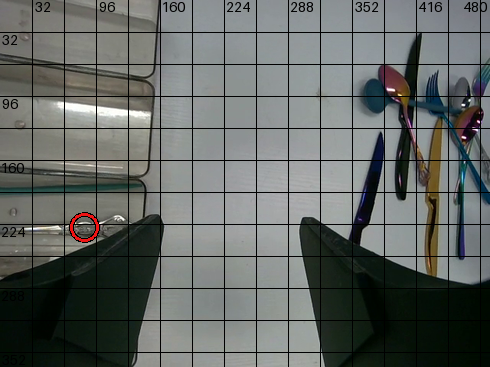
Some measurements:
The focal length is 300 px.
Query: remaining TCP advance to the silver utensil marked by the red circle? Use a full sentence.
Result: The silver utensil marked by the red circle lies ahead of the gripper tips, along the gripper axis, by 0.066 m.
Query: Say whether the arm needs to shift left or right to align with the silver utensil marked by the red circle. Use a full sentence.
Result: Relative to my fingers, the silver utensil marked by the red circle is on my left.
